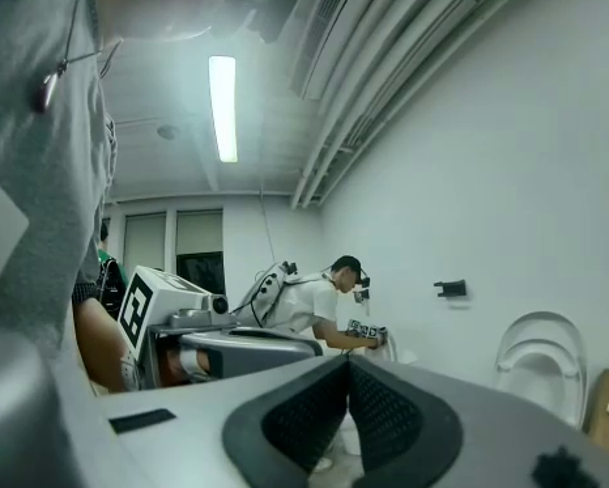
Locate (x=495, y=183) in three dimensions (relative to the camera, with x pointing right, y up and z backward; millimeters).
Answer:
(917, 325, -667)

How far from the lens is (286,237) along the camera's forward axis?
2.928 meters

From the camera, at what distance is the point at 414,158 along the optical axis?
1.212m

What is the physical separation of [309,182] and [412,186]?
152.6 centimetres

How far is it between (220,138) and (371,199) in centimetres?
148.6

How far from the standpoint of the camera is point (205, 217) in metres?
2.839

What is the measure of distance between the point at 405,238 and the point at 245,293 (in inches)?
83.73

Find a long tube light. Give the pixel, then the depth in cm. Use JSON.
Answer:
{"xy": [221, 105], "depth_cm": 132.2}

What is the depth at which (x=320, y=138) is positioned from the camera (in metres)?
1.684

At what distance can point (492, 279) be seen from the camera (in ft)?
2.272

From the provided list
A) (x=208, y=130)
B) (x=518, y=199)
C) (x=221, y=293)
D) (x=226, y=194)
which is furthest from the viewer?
(x=226, y=194)

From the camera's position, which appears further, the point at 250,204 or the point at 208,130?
the point at 250,204

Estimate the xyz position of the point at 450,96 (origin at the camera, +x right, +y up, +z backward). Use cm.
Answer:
(84.3, 95.9, -85.7)

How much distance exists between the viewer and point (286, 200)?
3.098m

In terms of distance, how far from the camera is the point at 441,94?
0.922m

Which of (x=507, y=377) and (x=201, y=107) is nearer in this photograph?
(x=507, y=377)

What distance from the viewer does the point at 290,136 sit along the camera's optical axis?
2.071 m

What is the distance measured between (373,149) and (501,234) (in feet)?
4.549
